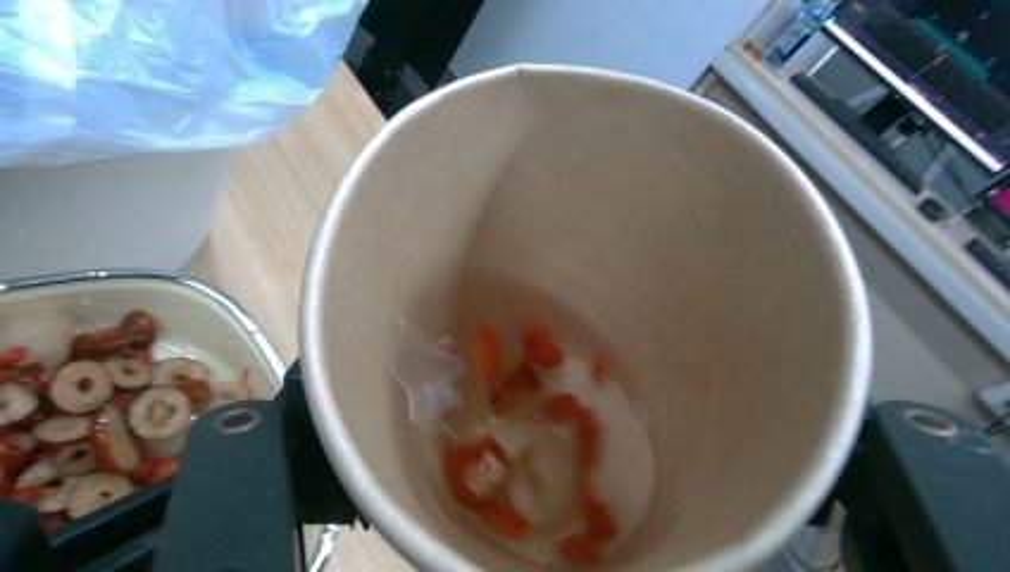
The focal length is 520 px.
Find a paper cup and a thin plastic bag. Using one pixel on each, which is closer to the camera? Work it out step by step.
Paper cup: at (563, 199), depth: about 12.3 cm
Thin plastic bag: at (139, 77), depth: about 15.4 cm
Comparison: 12.3 < 15.4
Closer: paper cup
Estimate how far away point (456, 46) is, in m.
1.55
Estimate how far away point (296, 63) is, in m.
0.22
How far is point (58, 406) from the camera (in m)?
0.17
